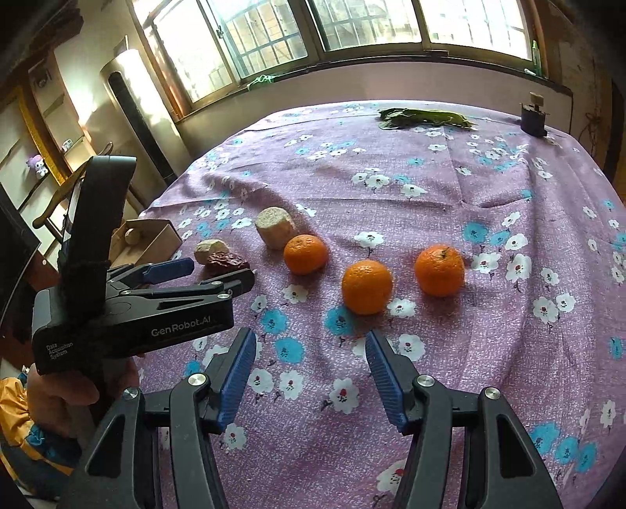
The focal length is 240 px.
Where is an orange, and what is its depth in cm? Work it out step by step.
Location: (366, 283)
Opposite edges: (367, 259), (367, 314)
Apparent size = 314 - 259 = 55 px
Actual size ~ 3.6 cm
Distance from the camera = focal length * actual size / apparent size = 240 * 3.6 / 55 = 15.7 cm
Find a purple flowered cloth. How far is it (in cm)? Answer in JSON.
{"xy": [500, 336], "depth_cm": 10.3}
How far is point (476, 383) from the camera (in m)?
0.09
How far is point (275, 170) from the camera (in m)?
0.35
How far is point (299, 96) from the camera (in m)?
1.13
